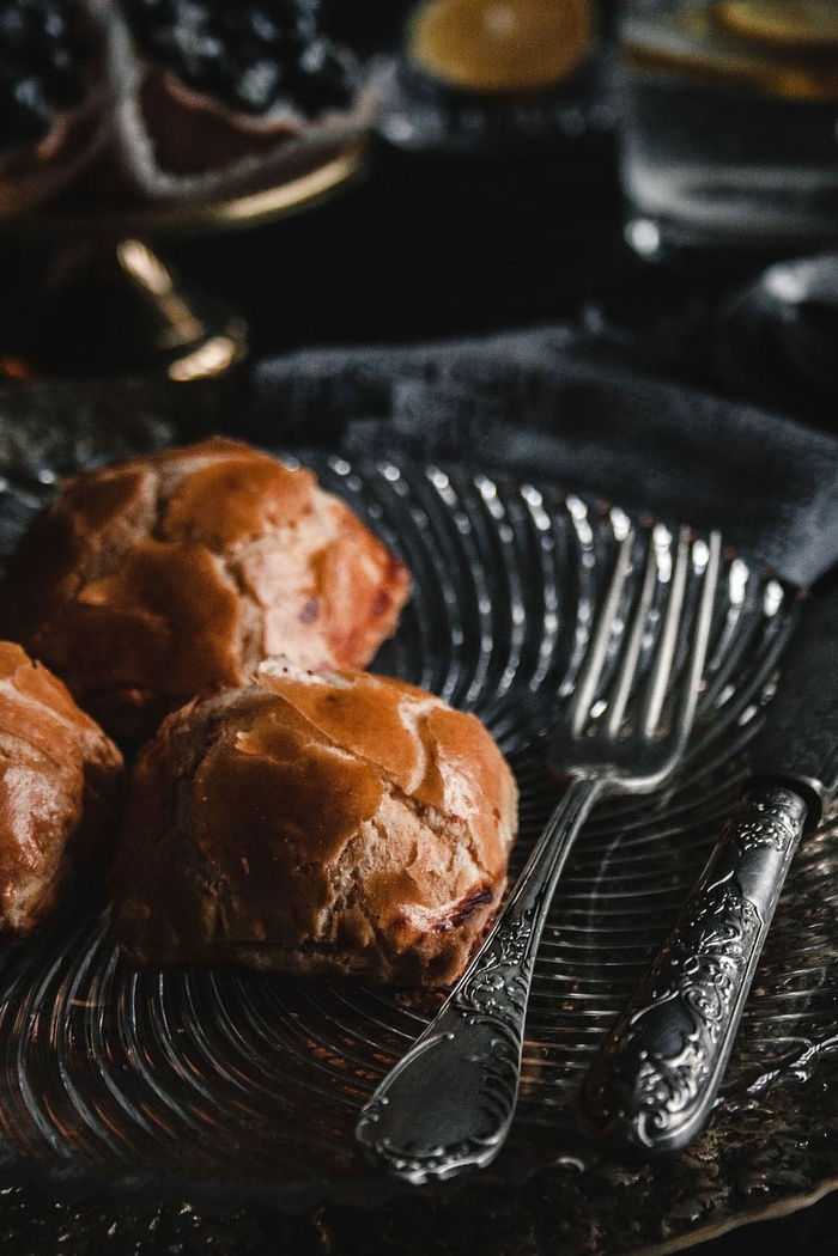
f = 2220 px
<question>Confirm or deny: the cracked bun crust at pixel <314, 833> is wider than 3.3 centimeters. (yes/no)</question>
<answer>Yes.</answer>
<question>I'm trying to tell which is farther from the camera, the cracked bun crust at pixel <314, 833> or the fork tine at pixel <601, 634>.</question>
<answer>The fork tine.</answer>
